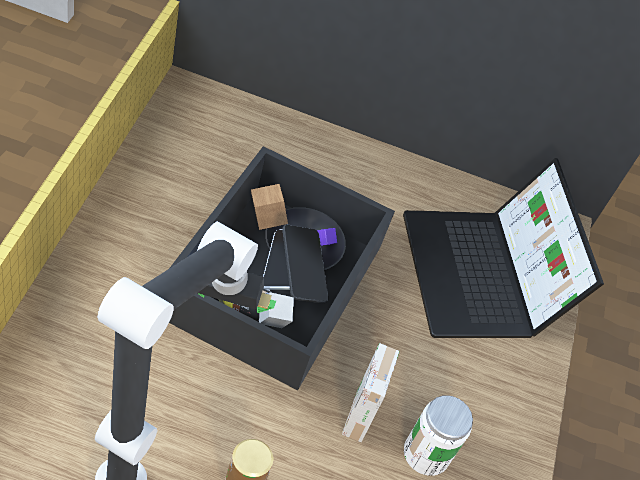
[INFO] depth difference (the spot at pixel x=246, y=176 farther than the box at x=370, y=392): 0.30m
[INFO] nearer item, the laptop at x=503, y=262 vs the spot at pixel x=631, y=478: the laptop at x=503, y=262
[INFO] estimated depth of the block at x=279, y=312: 1.75m
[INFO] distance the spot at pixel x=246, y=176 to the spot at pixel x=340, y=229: 0.22m
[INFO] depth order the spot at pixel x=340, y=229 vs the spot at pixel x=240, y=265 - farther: the spot at pixel x=340, y=229
